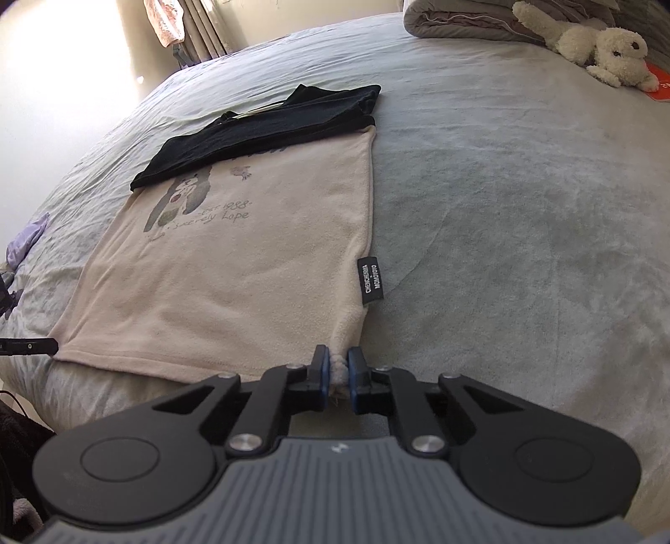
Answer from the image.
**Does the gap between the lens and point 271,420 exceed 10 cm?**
no

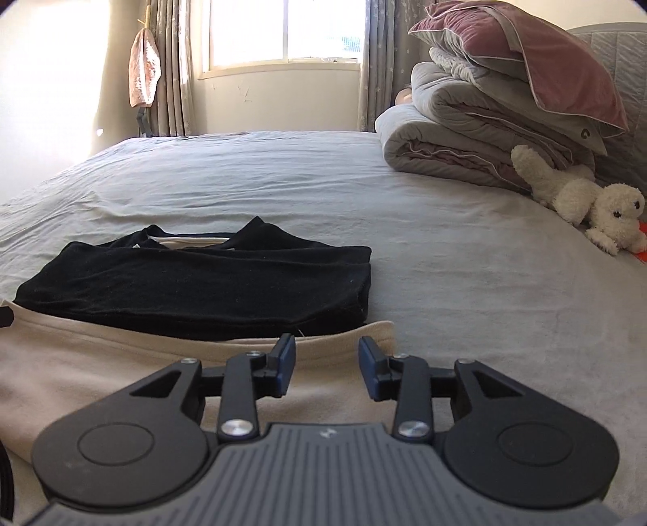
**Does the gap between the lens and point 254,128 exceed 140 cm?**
yes

